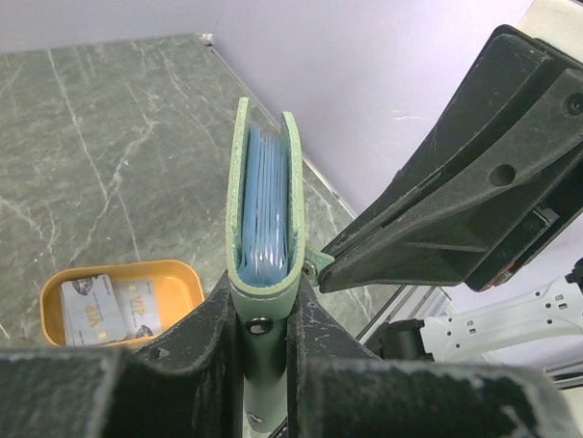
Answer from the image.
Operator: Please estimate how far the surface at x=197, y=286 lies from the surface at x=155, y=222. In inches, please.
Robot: Around 5.1in.
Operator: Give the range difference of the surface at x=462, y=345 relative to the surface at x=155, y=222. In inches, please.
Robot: Around -4.1in.
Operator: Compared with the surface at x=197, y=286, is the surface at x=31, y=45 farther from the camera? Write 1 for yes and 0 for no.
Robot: 1
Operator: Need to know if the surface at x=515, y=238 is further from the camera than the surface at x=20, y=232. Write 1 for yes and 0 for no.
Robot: 0
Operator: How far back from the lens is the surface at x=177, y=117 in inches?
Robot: Around 30.3in.
